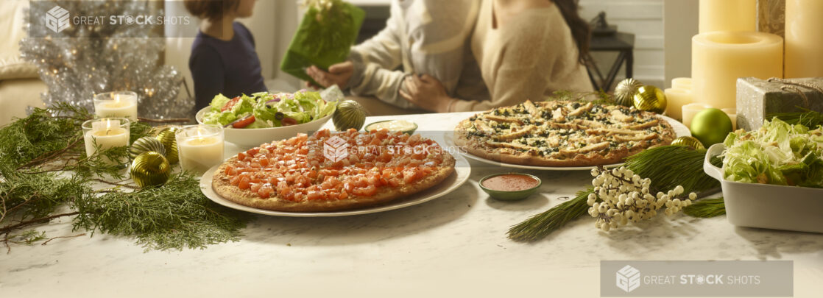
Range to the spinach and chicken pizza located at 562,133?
169.0 cm

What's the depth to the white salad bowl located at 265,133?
172.8 cm

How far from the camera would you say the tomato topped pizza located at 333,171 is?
149.4 cm

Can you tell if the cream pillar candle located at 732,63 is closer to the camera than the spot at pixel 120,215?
no

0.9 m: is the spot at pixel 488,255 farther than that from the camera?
yes

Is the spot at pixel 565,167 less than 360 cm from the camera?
yes

